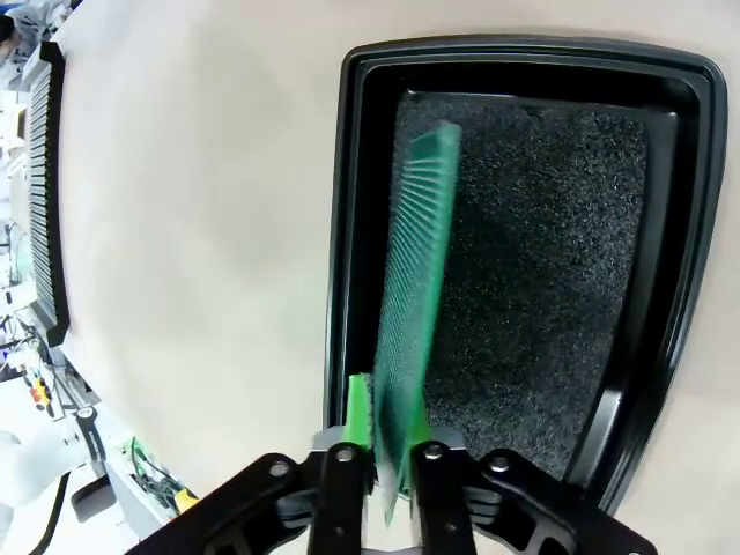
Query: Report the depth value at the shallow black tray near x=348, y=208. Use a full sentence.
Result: From where the picture was taken, the shallow black tray near x=348, y=208 is about 16.9 centimeters away.
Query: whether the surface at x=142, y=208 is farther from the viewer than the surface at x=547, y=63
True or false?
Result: True
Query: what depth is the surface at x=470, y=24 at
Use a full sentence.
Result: The distance between the camera and the surface at x=470, y=24 comes out to 14.7 centimeters.
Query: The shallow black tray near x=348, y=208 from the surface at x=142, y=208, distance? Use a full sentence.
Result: The shallow black tray near x=348, y=208 and the surface at x=142, y=208 sit about 24.8 centimeters from each other.
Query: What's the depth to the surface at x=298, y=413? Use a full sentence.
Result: The surface at x=298, y=413 sits 25.4 centimeters from the camera.
